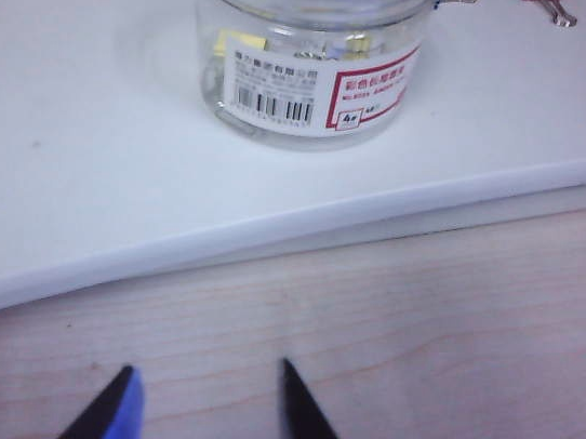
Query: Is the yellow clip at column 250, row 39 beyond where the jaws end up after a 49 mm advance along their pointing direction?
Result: Yes.
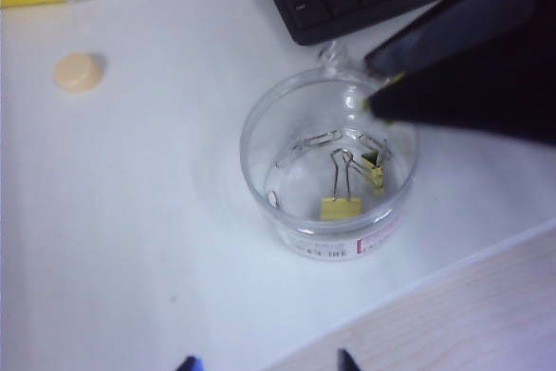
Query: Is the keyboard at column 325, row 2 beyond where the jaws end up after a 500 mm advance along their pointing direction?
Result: No.
